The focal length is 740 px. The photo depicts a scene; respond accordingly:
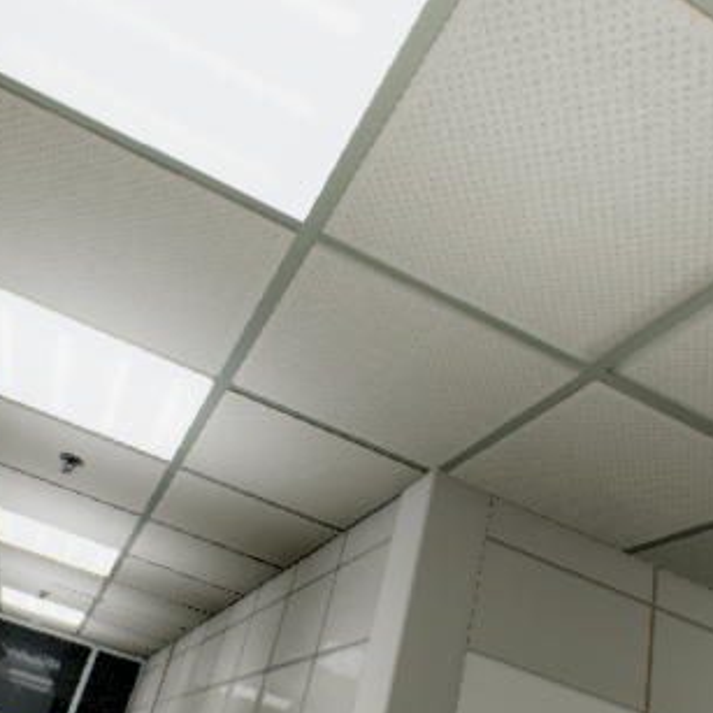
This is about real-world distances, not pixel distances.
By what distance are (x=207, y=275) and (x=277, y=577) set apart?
3089 mm

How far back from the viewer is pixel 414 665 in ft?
8.95

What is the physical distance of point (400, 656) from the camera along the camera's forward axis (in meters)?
2.72

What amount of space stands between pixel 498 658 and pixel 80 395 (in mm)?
2183

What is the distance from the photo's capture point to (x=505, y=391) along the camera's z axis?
2605 mm

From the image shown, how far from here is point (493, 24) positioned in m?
1.62

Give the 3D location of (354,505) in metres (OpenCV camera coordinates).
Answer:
(-0.02, 0.77, 3.67)

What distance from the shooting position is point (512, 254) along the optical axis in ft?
6.88

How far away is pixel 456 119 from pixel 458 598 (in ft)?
6.23

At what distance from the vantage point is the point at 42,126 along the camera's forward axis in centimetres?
210

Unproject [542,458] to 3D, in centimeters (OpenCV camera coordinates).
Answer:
(72, 42, 291)

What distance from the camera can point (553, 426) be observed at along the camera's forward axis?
107 inches

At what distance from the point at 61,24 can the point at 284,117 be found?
0.55 metres

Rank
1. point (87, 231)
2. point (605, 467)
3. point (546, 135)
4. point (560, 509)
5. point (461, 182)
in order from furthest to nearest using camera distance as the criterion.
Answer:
point (560, 509)
point (605, 467)
point (87, 231)
point (461, 182)
point (546, 135)

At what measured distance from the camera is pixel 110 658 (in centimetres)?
936

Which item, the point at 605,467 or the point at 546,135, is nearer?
the point at 546,135

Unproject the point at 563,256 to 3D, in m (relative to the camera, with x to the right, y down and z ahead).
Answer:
(0.54, -0.24, 2.06)

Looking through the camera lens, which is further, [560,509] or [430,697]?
[560,509]

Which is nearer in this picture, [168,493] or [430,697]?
[430,697]

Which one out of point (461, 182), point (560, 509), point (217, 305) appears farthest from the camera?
point (560, 509)

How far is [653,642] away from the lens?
10.7ft

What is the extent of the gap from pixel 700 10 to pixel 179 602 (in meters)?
5.94

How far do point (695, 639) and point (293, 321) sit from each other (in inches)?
96.1
